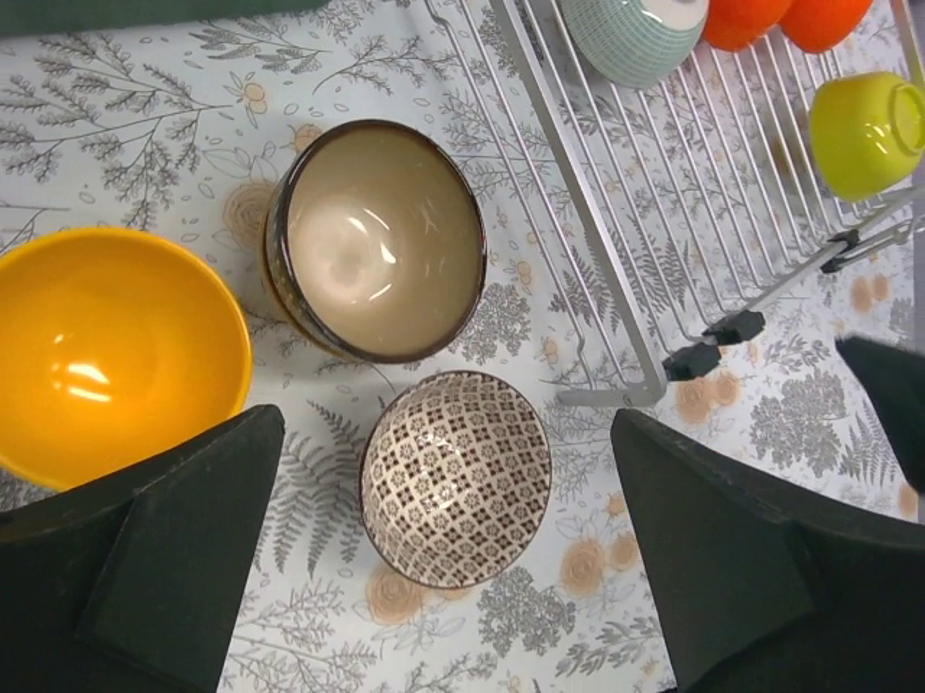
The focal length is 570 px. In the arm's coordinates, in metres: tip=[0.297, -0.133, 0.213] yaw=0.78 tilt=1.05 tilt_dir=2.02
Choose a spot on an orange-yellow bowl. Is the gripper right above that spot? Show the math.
Orange-yellow bowl: at (126, 345)
Going straight down, the gripper lands at: (282, 408)
Gap right in the image ≈ -0.079 m
Gap up in the image ≈ 0.031 m
Image right, in the arm's axes = (cos(yaw), sin(yaw)) = (cos(0.78), sin(0.78)) = (0.711, 0.703)
Image up, in the arm's axes = (-sin(yaw), cos(yaw)) = (-0.703, 0.711)
Move = gap right * image right + gap up * image up = -0.079 * (0.711, 0.703) + 0.031 * (-0.703, 0.711) = (-0.078, -0.033) m
New position = tip + move = (0.297, -0.133) + (-0.078, -0.033) = (0.219, -0.166) m
Distance to move = sqrt((-0.078)^2 + (-0.033)^2) = 0.085 m
Lined up (within 0.02 m)? 0.085 >= 0.02, so no
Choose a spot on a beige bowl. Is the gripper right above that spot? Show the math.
Beige bowl: at (457, 468)
Going straight down, the gripper lands at: (282, 408)
Gap right in the image ≈ 0.106 m
Gap up in the image ≈ -0.038 m
Image right, in the arm's axes = (cos(yaw), sin(yaw)) = (cos(0.78), sin(0.78)) = (0.711, 0.703)
Image up, in the arm's axes = (-sin(yaw), cos(yaw)) = (-0.703, 0.711)
Move = gap right * image right + gap up * image up = 0.106 * (0.711, 0.703) + (-0.038) * (-0.703, 0.711) = (0.102, 0.047) m
New position = tip + move = (0.297, -0.133) + (0.102, 0.047) = (0.399, -0.086) m
Distance to move = sqrt(0.102^2 + 0.047^2) = 0.112 m
Lined up (within 0.02 m)? 0.112 >= 0.02, so no
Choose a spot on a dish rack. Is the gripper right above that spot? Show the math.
Dish rack: at (704, 210)
Going straight down, the gripper lands at: (282, 408)
Gap right in the image ≈ 0.349 m
Gap up in the image ≈ 0.169 m
Image right, in the arm's axes = (cos(yaw), sin(yaw)) = (cos(0.78), sin(0.78)) = (0.711, 0.703)
Image up, in the arm's axes = (-sin(yaw), cos(yaw)) = (-0.703, 0.711)
Move = gap right * image right + gap up * image up = 0.349 * (0.711, 0.703) + 0.169 * (-0.703, 0.711) = (0.129, 0.366) m
New position = tip + move = (0.297, -0.133) + (0.129, 0.366) = (0.426, 0.233) m
Distance to move = sqrt(0.129^2 + 0.366^2) = 0.388 m
Lined up (within 0.02 m)? 0.388 >= 0.02, so no
